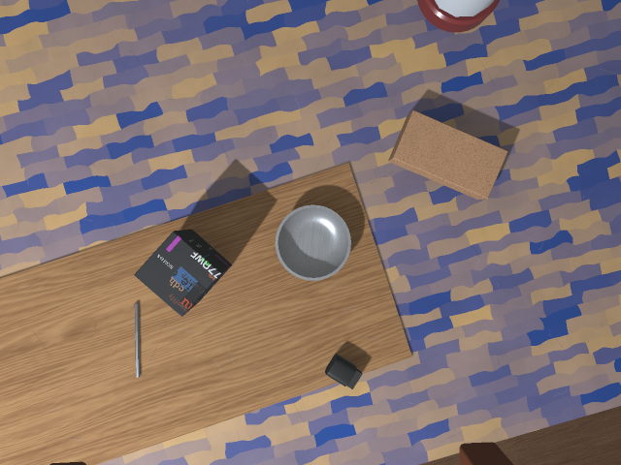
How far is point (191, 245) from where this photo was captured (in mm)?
420

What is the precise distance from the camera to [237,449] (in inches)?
19.70

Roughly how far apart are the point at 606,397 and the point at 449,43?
45.1 cm

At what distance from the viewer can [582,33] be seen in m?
0.496

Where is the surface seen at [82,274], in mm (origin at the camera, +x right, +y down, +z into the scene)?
(-253, 47, 485)

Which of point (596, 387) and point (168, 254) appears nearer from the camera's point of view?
point (168, 254)

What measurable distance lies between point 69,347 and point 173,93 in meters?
0.306

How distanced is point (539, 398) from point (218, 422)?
372 mm

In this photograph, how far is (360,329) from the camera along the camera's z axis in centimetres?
49.7

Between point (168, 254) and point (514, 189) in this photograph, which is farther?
point (514, 189)

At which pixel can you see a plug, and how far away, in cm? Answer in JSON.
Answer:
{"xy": [343, 371], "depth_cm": 47.8}

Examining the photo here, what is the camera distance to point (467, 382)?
1.660ft

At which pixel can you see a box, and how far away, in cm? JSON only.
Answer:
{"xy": [182, 270], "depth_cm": 41.5}

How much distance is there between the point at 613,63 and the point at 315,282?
42.3 centimetres

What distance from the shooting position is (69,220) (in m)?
0.486

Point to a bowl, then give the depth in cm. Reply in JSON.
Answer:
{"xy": [312, 242], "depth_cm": 48.8}

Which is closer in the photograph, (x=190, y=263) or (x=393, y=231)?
(x=190, y=263)

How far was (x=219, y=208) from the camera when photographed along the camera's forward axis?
0.488m

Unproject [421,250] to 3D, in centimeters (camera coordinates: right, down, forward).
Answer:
(12.7, 2.1, 49.9)

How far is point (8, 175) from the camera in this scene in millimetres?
482
